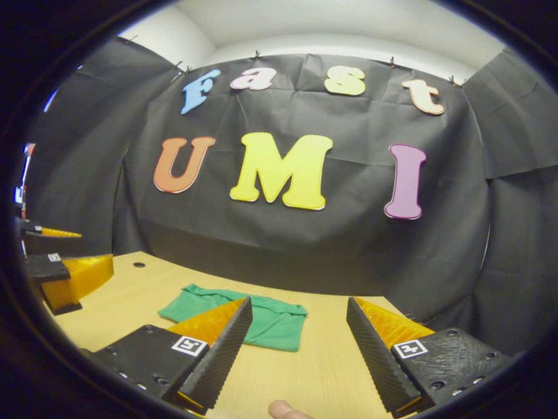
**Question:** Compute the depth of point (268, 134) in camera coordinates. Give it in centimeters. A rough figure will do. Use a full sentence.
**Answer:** Relative to the camera, point (268, 134) sits at a depth of 70 cm.

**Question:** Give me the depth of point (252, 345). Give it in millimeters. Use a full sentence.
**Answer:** The distance between the lens and point (252, 345) is 306 mm.

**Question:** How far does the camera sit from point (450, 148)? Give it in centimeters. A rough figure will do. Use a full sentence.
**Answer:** Point (450, 148) sits 54 cm from the camera.

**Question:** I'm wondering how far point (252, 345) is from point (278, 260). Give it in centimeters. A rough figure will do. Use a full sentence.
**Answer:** The direct distance between point (278, 260) and point (252, 345) works out to 39 cm.

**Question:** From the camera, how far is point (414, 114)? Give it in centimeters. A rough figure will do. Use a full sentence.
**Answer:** Point (414, 114) lies at roughly 59 cm from the camera.

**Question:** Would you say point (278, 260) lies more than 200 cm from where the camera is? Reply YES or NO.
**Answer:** NO

